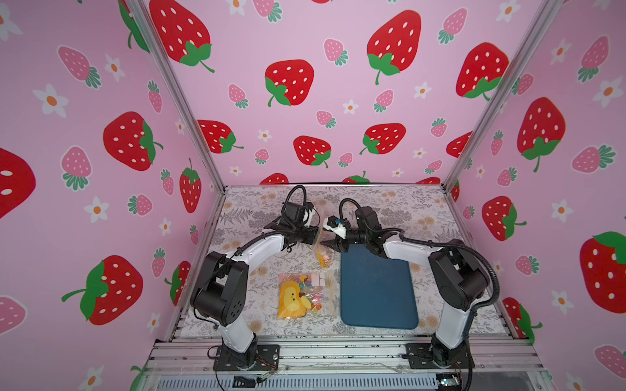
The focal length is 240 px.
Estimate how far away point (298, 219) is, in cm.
75.7
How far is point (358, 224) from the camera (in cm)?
77.4
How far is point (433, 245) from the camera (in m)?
0.573
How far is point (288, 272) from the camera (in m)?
0.944
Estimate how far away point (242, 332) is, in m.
0.603
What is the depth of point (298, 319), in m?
0.833
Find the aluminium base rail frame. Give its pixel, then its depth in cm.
(391, 358), 76.5 cm
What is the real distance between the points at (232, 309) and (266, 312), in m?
0.416
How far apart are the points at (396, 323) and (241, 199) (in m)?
0.881
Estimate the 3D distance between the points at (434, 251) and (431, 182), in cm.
85.1
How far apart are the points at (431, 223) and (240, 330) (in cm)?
90.2
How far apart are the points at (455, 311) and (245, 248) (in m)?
0.499
